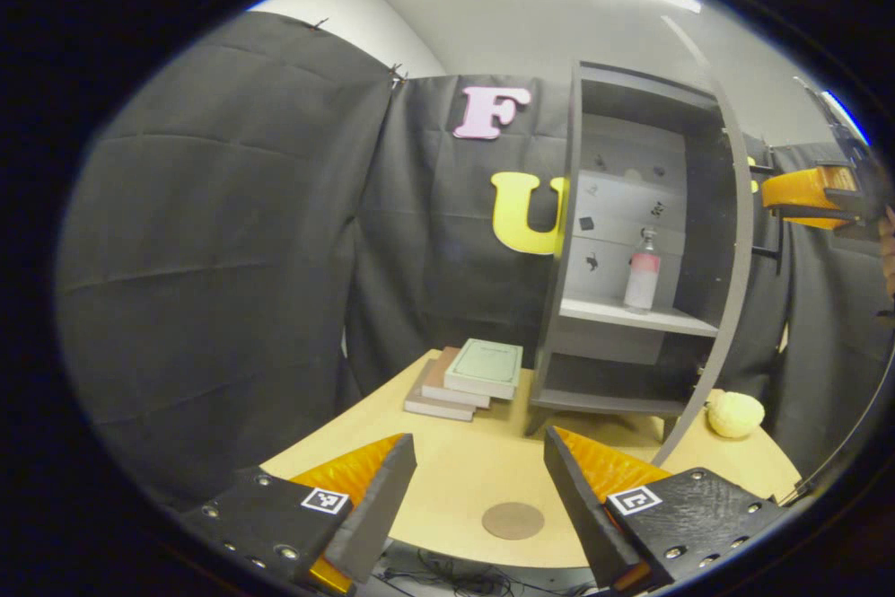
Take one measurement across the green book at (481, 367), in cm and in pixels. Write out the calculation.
Actual size: about 16.7 cm
Endpoints: (452, 363), (519, 373)
Apparent size = sqrt((519 - 452)^2 + (373 - 363)^2) = 68 px
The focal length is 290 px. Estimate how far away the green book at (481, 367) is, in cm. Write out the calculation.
Distance from the camera = focal length * actual size / apparent size = 290 * 16.7 / 68 = 71.2 cm
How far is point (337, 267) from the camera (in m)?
0.93
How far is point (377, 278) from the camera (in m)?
1.01
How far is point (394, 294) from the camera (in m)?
1.02
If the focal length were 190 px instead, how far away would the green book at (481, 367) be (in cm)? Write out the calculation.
Distance from the camera = focal length * actual size / apparent size = 190 * 16.7 / 68 = 46.7 cm
